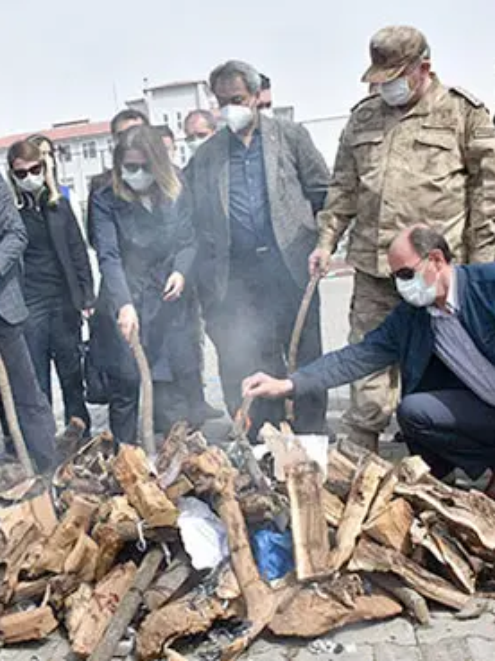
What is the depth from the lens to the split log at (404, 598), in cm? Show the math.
Edges: (372, 572), (429, 623)
Physical span parallel to the image plane ≈ 28.5 cm
Span in the image = sqrt((429 - 372)^2 + (623 - 572)^2) = 76 px
Focal length ≈ 860 px
Depth = focal length * physical span / span in the image = 860 * 28.5 / 76 = 322.5 cm
